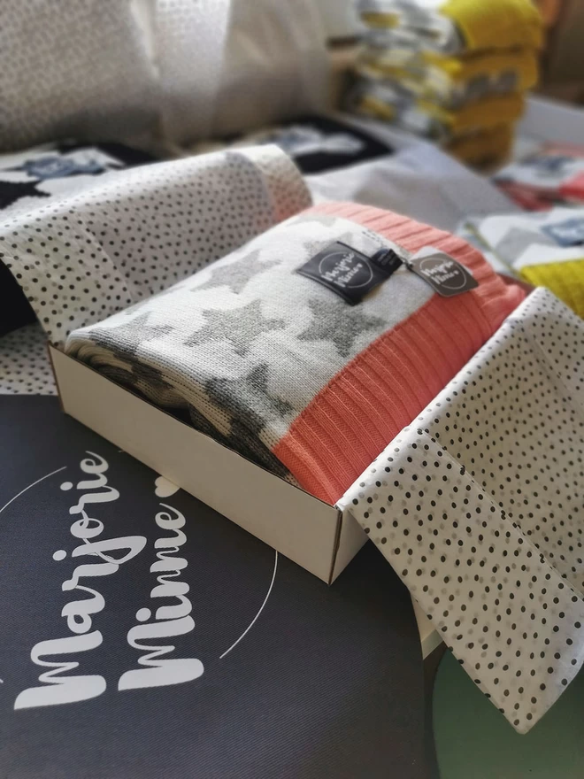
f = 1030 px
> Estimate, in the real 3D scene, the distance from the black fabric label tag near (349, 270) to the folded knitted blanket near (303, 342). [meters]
Roughly 0.078 meters.
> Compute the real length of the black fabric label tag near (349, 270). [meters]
Roughly 0.069 meters.
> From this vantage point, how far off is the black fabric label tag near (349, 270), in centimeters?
Roughly 70.2 centimeters.
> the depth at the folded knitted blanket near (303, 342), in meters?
Roughly 0.653 meters.
